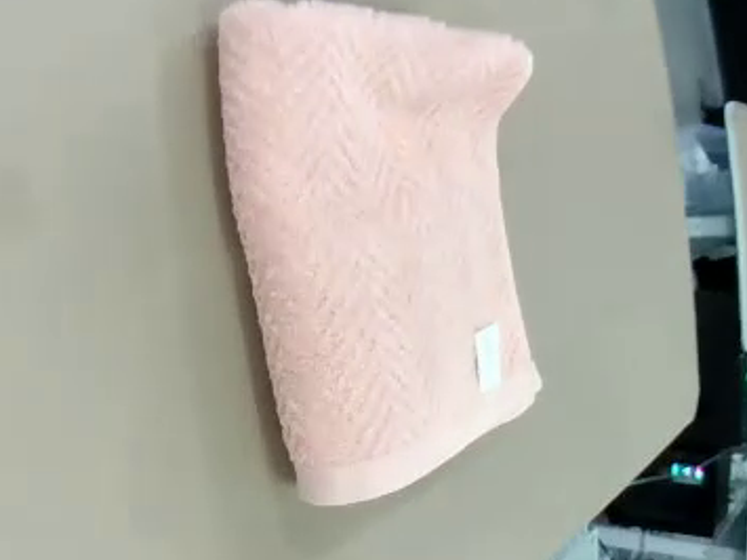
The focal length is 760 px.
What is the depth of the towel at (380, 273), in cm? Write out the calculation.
True size: about 24.3 cm
Edges: (372, 11), (388, 493)
Apparent size = sqrt((388 - 372)^2 + (493 - 11)^2) = 482 px
Distance from the camera = focal length * true size / apparent size = 760 * 24.3 / 482 = 38.3 cm
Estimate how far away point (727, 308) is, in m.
1.808
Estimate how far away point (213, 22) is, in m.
0.349
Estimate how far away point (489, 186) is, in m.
0.450
